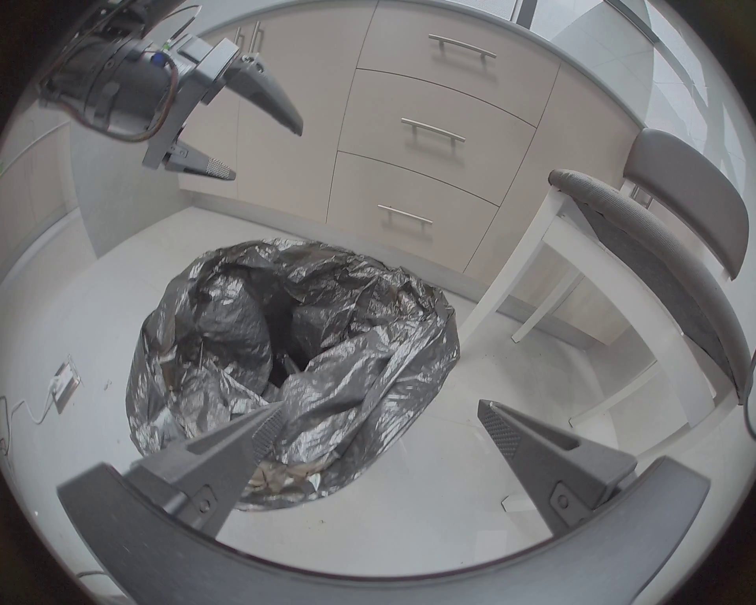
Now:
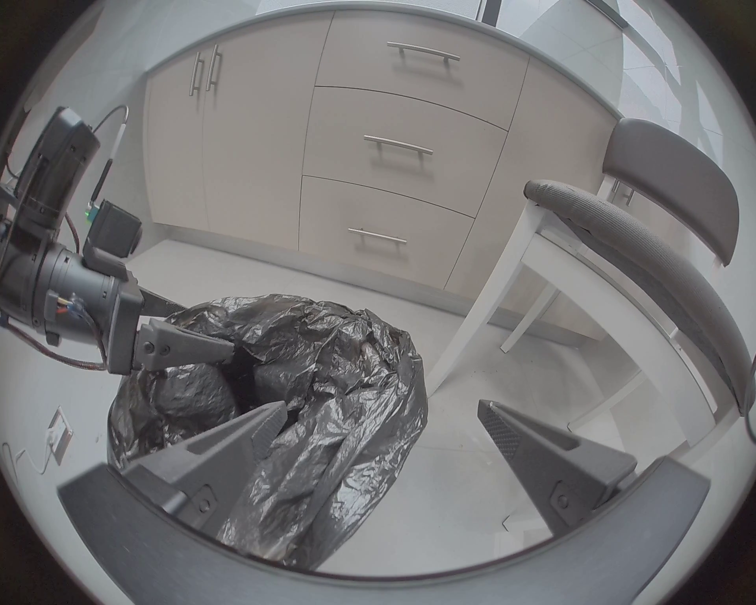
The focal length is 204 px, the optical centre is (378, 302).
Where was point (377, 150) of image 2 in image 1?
[412, 133]
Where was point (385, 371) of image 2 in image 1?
[422, 312]
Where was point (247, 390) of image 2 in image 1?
[283, 330]
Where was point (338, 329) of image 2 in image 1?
[378, 276]
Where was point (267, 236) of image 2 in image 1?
[296, 206]
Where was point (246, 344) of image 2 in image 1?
[289, 284]
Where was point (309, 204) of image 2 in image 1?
[341, 179]
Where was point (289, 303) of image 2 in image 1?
[332, 252]
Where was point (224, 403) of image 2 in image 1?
[260, 336]
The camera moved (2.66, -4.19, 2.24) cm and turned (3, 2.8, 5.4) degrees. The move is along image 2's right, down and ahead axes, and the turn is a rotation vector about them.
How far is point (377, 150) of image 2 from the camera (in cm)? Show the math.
In image 1: (412, 133)
Lens distortion: too large to triangulate
Estimated depth ≈ 39.6 cm
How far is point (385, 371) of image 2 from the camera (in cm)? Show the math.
In image 1: (422, 312)
Lens distortion: small
With the camera's turn undone = (422, 312) rotated by (-3, -2.8, -5.4) degrees = (413, 319)
Parallax in y = 319 − 371 = -52 px
Pixels from centre = 319 − 302 = 17 px
Depth = (focal length × move down − pixels from centre × move ahead) ÷ parallax = (204 × (-4.19) − 17 × 2.24) ÷ (-52) = (-854.76 − 38.08) ÷ (-52) = -892.84 ÷ (-52) = 17.2 cm
